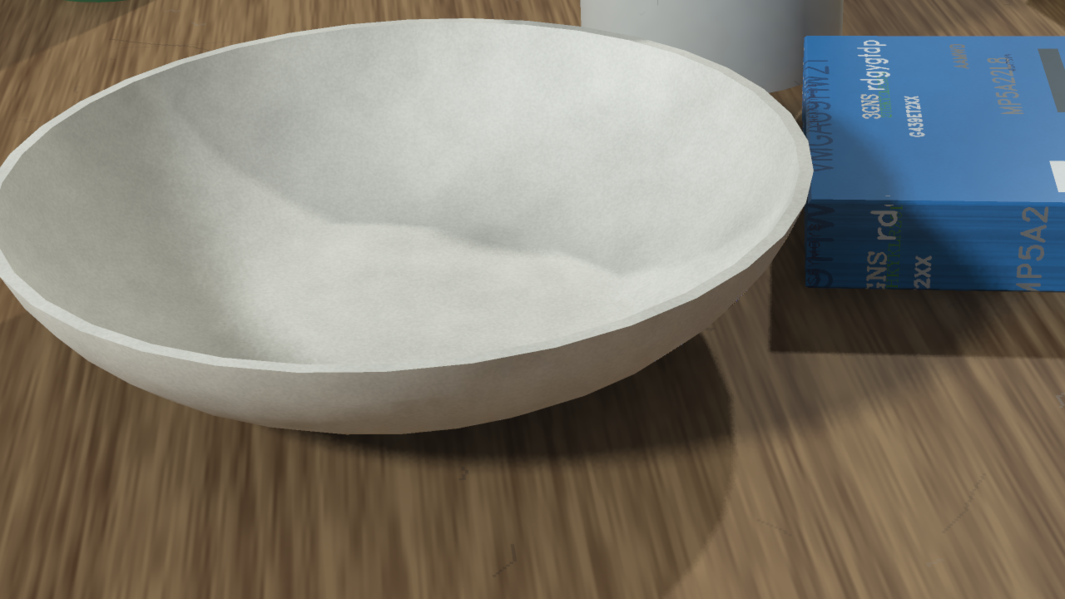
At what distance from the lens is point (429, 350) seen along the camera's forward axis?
1.391ft

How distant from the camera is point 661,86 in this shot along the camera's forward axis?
479mm

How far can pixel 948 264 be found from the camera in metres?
0.44

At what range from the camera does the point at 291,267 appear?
463 mm

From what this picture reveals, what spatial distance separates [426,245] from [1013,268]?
142 mm

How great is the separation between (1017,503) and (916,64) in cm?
17.4

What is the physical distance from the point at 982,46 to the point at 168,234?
226mm

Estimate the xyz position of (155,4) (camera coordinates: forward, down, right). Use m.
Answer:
(0.648, -0.101, -0.129)

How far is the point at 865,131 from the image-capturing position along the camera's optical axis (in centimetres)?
47.2

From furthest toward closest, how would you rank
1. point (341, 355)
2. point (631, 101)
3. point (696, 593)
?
point (631, 101) → point (341, 355) → point (696, 593)

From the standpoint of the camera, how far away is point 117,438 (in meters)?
0.41

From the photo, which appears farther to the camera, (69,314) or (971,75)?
(971,75)

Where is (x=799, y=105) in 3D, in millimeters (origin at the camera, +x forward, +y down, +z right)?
(548, -56, 78)

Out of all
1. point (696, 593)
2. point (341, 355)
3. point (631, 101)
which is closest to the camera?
point (696, 593)

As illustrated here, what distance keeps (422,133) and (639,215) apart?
0.228 ft

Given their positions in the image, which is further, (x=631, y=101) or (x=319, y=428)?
(x=631, y=101)

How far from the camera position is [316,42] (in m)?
0.50

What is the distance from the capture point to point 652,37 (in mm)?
552

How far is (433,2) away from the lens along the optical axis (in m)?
0.64

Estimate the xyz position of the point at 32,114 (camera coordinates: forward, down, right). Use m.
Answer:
(0.566, -0.055, -0.150)

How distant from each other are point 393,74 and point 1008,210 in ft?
0.55

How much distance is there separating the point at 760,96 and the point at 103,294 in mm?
160
